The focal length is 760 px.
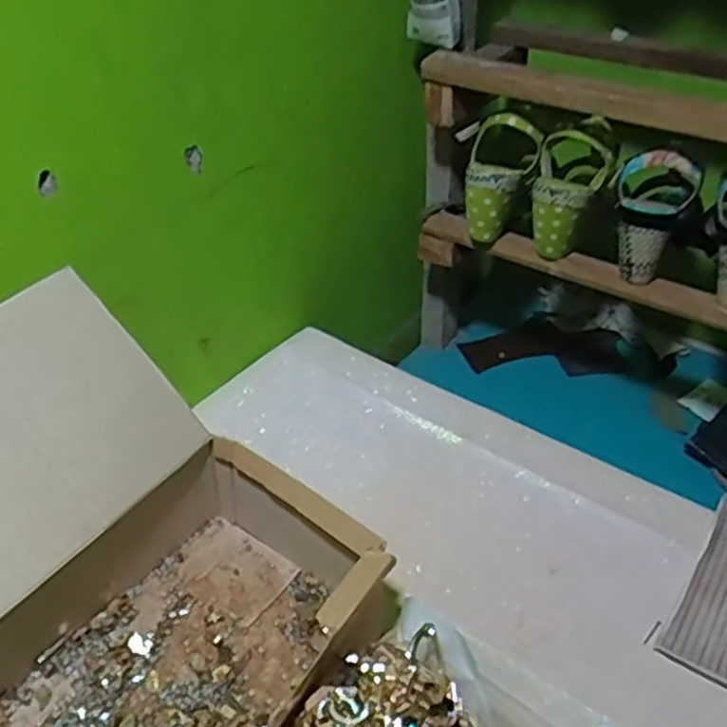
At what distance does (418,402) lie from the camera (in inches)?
31.87

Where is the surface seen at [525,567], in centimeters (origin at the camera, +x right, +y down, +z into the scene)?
(14.1, 17.7, 65.8)

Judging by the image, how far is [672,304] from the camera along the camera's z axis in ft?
2.610

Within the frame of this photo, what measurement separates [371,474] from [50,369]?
1.021 feet

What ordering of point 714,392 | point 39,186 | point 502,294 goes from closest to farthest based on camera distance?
point 39,186 → point 714,392 → point 502,294

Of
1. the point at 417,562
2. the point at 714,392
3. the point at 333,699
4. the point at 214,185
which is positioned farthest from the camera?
the point at 714,392

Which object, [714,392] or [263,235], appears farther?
[714,392]

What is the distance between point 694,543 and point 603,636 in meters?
0.134

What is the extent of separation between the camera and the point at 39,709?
574mm

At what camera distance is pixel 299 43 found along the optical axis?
2.504 ft

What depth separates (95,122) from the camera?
0.614 m

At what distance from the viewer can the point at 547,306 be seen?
1180mm

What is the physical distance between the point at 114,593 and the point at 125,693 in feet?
0.289

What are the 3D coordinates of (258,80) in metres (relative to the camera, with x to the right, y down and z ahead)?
(-0.103, -0.279, 0.745)

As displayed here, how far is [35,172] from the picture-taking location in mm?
582

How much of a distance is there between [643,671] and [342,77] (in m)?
0.648

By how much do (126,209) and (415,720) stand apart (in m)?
0.478

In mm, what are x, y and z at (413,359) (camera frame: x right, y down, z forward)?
(75, -6, 1141)

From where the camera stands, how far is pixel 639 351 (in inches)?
43.12

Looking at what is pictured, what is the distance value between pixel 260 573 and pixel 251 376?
26.6 centimetres

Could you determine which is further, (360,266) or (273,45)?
(360,266)

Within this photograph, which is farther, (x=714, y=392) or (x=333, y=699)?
(x=714, y=392)

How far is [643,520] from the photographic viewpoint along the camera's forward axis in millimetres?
692
